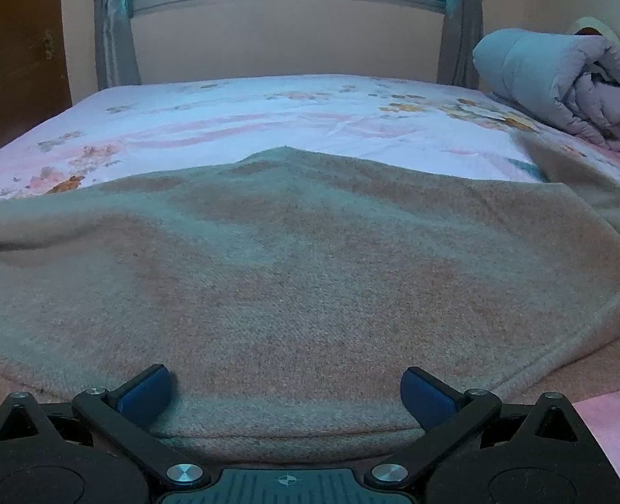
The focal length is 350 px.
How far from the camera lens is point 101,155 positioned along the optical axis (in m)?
0.412

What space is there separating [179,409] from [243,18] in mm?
1688

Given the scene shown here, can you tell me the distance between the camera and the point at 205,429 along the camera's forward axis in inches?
4.29

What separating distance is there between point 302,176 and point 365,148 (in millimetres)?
153

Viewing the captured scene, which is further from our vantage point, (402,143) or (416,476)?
(402,143)

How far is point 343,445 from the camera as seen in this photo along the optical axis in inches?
4.33

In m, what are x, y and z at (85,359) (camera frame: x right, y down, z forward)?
(-0.096, 0.044, 0.123)

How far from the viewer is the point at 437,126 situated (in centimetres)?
50.3

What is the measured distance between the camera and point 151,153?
1.269ft

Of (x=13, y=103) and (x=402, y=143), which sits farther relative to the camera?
(x=13, y=103)

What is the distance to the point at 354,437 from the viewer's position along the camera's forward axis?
0.112 metres

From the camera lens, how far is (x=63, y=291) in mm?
157

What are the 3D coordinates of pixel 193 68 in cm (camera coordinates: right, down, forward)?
(-52.7, -88.0, 142.0)

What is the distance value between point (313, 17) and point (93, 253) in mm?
1615

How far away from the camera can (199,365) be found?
0.131m

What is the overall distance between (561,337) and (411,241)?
4.10 inches

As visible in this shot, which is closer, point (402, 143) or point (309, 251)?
point (309, 251)
